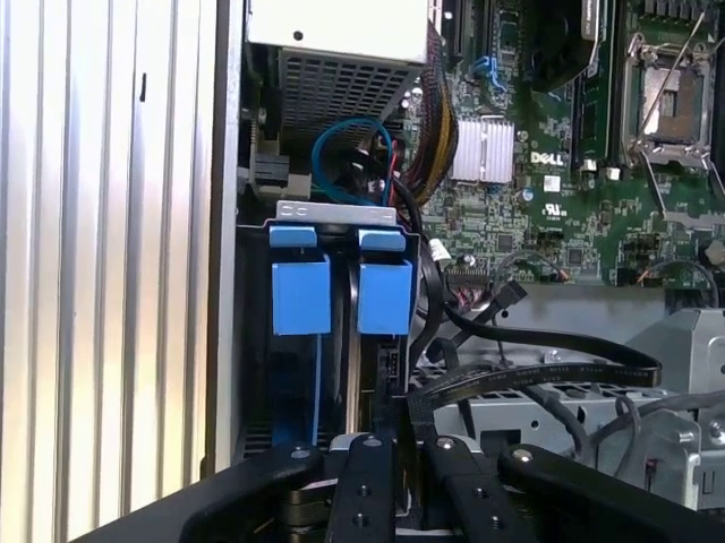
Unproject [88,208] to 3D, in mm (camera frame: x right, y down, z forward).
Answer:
(-179, -44, 290)

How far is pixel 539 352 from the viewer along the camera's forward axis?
346mm

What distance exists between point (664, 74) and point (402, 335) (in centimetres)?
32.2

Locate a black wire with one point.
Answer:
(534, 379)

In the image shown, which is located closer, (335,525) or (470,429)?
(335,525)

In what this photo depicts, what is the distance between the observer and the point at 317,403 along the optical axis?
20.3cm

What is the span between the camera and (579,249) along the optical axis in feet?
1.10

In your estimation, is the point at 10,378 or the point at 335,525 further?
the point at 10,378

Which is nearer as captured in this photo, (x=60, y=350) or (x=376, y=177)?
(x=376, y=177)

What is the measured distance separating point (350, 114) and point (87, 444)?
272mm

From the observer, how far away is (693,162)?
1.106ft

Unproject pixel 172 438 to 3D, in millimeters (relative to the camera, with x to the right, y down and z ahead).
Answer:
(-131, 112, 306)

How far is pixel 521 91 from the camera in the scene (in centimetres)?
31.8

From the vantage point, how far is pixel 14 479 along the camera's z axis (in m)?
0.29

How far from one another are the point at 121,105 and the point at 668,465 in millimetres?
370

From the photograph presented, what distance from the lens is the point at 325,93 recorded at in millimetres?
187

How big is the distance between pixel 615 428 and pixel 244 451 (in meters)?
0.19

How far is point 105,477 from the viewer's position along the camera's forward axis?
0.978 feet
